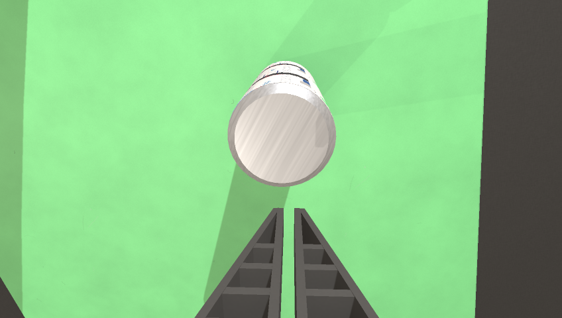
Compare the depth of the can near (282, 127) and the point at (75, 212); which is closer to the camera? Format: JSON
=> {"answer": "can near (282, 127)"}
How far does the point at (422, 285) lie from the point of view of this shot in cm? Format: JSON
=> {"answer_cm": 35.1}
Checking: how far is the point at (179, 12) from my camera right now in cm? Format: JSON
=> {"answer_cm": 26.0}
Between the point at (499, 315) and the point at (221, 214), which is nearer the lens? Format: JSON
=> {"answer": "point at (221, 214)"}
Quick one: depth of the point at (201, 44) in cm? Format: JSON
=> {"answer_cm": 26.8}
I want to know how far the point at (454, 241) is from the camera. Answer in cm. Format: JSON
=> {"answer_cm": 33.0}
